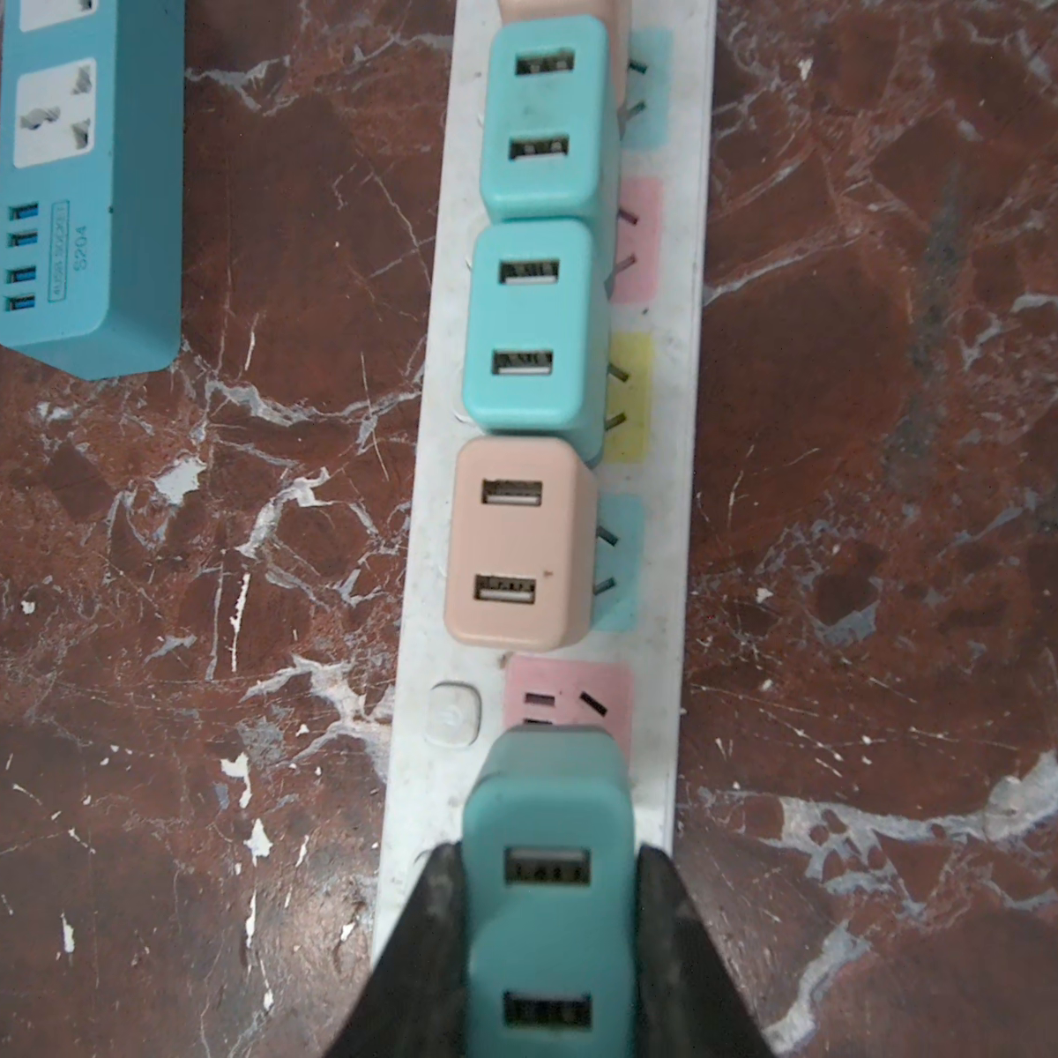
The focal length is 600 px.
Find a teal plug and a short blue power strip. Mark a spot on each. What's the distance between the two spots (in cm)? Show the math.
Teal plug: pixel (548, 813), depth: about 7.9 cm
Short blue power strip: pixel (90, 112), depth: about 20.8 cm
Gap across the image: about 23.3 cm
Depth gap = 20.8 - 7.9 = 12.9 cm
Total distance = sqrt(gap across the image^2 + depth gap^2) = sqrt(23.3^2 + 12.9^2) = 26.6 cm
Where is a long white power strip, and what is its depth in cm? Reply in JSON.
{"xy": [449, 699], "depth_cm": 16.3}
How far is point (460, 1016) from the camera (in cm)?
6.6
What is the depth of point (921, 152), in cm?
18.2
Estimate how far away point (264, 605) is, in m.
0.212
